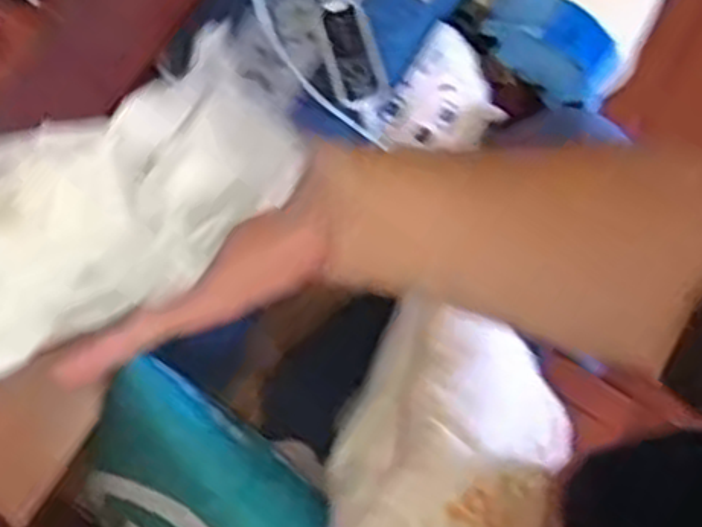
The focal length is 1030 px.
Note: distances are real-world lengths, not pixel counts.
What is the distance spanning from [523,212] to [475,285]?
0.118 ft

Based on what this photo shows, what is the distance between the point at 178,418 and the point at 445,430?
0.246 m

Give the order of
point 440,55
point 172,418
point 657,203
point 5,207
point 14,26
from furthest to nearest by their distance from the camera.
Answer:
1. point 440,55
2. point 172,418
3. point 14,26
4. point 657,203
5. point 5,207

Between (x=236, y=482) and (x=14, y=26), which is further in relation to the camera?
(x=236, y=482)

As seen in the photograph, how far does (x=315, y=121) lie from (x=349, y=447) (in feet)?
1.079

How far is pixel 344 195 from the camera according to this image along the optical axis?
1.395ft

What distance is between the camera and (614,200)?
41.4 centimetres

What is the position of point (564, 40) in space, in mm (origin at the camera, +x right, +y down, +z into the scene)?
(256, -272, 1276)

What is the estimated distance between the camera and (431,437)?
0.980 meters

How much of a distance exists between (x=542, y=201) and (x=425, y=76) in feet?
2.725

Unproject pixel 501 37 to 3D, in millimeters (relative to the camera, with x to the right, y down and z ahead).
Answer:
(182, -276, 1269)

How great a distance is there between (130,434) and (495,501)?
0.341 metres

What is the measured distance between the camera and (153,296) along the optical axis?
40.0 centimetres

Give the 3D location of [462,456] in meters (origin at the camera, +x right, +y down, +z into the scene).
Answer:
(0.097, 0.171, 0.966)

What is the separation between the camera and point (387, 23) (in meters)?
1.097

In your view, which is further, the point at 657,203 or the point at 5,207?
the point at 657,203

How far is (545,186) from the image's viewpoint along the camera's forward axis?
1.375ft

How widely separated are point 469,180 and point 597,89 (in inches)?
36.72

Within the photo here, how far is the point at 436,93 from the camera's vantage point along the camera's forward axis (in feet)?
4.046

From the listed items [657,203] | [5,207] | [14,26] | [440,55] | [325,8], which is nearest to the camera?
[5,207]

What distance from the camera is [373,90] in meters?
1.064

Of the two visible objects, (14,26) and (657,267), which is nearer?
(657,267)

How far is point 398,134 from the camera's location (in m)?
1.215
